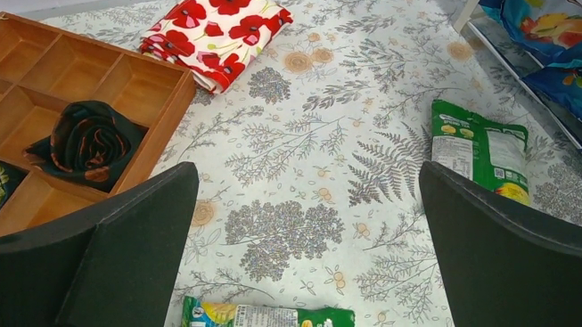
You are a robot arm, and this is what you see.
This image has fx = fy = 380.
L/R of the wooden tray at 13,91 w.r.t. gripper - Left
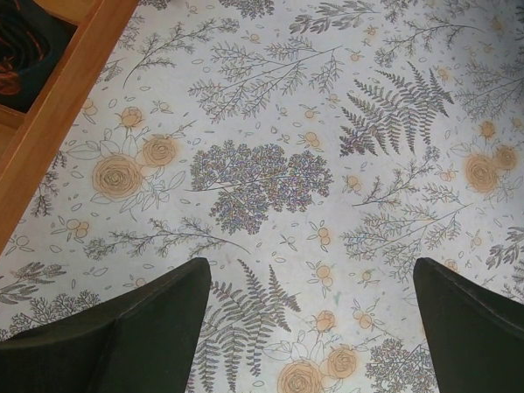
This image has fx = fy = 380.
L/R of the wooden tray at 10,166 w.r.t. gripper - Left
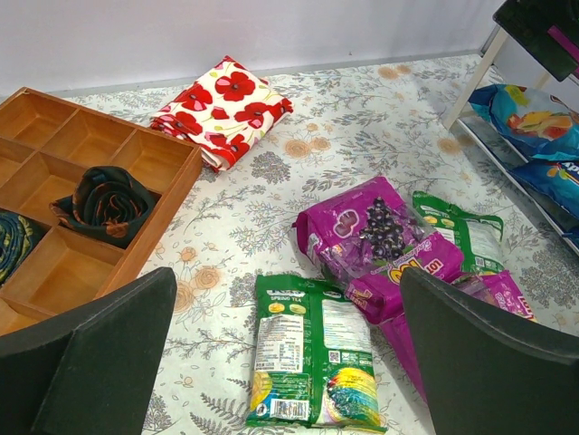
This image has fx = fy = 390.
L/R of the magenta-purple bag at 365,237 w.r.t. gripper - Right
